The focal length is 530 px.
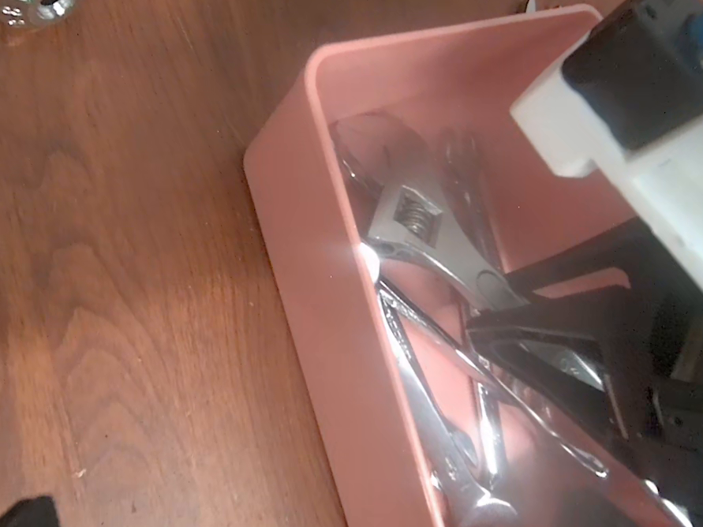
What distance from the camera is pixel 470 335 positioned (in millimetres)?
263

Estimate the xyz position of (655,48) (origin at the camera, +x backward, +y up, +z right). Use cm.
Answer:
(-14.1, 5.4, 8.0)

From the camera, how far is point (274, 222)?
0.710 feet

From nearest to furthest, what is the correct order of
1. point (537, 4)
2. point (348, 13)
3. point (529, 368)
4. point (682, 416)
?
point (682, 416), point (529, 368), point (348, 13), point (537, 4)

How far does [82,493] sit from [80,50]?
15.6cm

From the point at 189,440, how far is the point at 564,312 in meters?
0.155

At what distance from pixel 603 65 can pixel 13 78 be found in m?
0.201

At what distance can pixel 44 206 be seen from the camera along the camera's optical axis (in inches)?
7.46

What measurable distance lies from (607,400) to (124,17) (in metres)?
0.238

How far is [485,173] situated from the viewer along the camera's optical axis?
0.299 m

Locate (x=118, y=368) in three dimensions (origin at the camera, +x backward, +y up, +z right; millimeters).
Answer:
(-202, -37, -89)

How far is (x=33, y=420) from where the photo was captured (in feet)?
0.613

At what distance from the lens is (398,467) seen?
18.2 cm

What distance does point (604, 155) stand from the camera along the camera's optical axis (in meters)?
0.160

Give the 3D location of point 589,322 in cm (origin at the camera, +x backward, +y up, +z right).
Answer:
(-20.8, -1.9, 8.8)

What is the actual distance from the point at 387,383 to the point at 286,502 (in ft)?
0.320

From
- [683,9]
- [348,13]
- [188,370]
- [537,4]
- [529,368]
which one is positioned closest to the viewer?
[683,9]

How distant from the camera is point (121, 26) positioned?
20.5 cm

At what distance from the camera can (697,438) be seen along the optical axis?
17.5 centimetres

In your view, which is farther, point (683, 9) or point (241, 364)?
point (241, 364)

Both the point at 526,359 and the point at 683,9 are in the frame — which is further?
the point at 526,359

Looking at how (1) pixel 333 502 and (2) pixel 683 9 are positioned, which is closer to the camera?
(2) pixel 683 9

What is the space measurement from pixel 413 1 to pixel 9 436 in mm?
266
